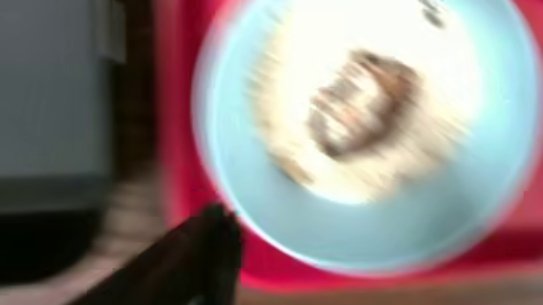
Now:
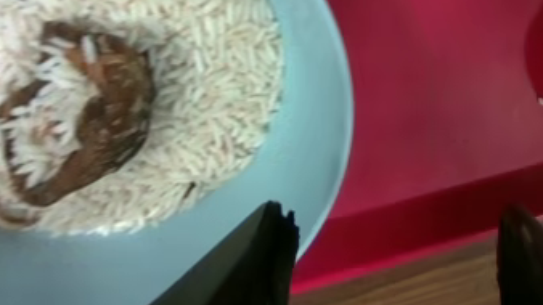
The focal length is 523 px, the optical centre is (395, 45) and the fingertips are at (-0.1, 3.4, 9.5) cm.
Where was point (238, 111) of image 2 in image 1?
[448, 132]
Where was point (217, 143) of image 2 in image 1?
[431, 152]
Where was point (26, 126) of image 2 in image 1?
[339, 111]
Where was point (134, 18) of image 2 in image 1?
[406, 61]
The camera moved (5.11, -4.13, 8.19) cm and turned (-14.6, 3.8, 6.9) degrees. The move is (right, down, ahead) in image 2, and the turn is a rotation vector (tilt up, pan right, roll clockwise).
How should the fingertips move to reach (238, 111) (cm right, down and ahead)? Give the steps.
Match in image 1: (448, 132)
Lens distortion: small
With the camera's turn undone = (448, 132) rotated by (14.6, -3.8, -6.9) degrees = (415, -7)
Parallax in x = 415 - 238 = 177 px
Pixels from centre = 415 - 395 = 20 px
Depth = (focal length * move right - pixels from centre * move ahead) / parallax = (523 * 5.11 - 20 * 8.19) / 177 = (2672.53 - 163.8) / 177 = 2508.73 / 177 = 14.2 cm
Right of the camera = (x - centre x) * depth / focal length = (238 - 395) * 14.2 / 523 = -4.3 cm
Down from the camera = (y - centre y) * depth / focal length = (111 - 45) * 14.2 / 523 = 1.8 cm
Offset = (right, down, depth) - fingertips = (-4.3, 1.8, 14.2) - (-0.1, 3.4, 9.5) = (-4.2, -1.6, 4.7) cm
Is that point where the fingertips would close? no
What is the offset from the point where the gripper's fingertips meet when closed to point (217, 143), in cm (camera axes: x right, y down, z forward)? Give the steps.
Match in image 1: (431, 152)
Lens distortion: small
With the camera's turn undone = (431, 152) rotated by (14.6, -3.8, -6.9) degrees = (400, 15)
Parallax in x = 400 - 217 = 183 px
Pixels from centre = 400 - 395 = 5 px
Depth = (focal length * move right - pixels from centre * move ahead) / parallax = (523 * 5.11 - 5 * 8.19) / 183 = (2672.53 - 40.95) / 183 = 2631.58 / 183 = 14.4 cm
Right of the camera = (x - centre x) * depth / focal length = (217 - 395) * 14.4 / 523 = -4.9 cm
Down from the camera = (y - centre y) * depth / focal length = (143 - 45) * 14.4 / 523 = 2.7 cm
Offset = (right, down, depth) - fingertips = (-4.9, 2.7, 14.4) - (-0.1, 3.4, 9.5) = (-4.8, -0.7, 4.9) cm
Is that point where the fingertips would close? no
